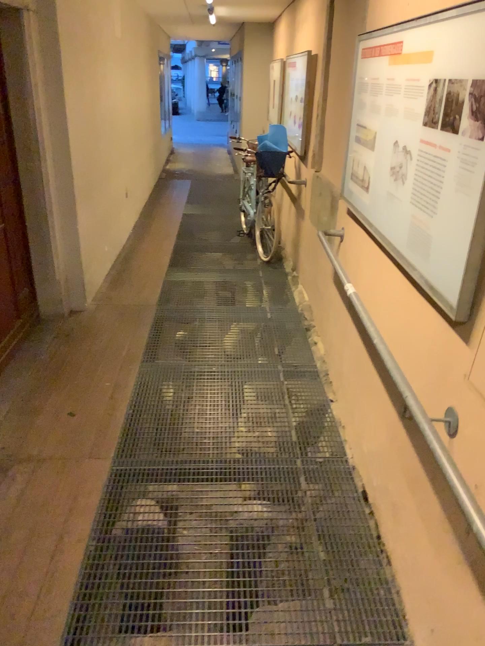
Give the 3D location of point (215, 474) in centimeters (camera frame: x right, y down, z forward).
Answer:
(-13, 78, 262)

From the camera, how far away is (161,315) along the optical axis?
4.30 m

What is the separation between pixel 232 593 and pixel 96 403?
1.46 meters

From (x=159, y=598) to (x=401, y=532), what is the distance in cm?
94

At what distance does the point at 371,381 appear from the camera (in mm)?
2484

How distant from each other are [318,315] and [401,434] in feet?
6.72

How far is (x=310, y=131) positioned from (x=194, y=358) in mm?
2512

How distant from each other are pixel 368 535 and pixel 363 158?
184 centimetres

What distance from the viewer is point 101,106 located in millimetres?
4594

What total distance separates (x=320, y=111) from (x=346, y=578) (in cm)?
376

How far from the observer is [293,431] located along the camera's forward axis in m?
2.95

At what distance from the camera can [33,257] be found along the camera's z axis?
390 cm

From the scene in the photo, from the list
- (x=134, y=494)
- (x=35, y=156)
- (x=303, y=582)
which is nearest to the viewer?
(x=303, y=582)

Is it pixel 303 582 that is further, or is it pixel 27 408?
pixel 27 408

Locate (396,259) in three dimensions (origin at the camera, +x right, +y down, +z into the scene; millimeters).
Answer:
(645, -233, 2223)

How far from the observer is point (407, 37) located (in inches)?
83.7

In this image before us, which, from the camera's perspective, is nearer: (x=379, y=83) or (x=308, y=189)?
(x=379, y=83)

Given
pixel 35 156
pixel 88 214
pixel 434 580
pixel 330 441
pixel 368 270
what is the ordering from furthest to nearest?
pixel 88 214 > pixel 35 156 > pixel 330 441 > pixel 368 270 > pixel 434 580

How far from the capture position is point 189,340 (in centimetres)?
390

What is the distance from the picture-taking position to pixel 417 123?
197 cm

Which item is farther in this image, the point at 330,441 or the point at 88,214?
the point at 88,214

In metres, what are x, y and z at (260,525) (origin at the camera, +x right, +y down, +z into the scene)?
(0.08, 0.92, 2.35)

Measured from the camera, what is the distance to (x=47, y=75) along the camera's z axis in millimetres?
3568
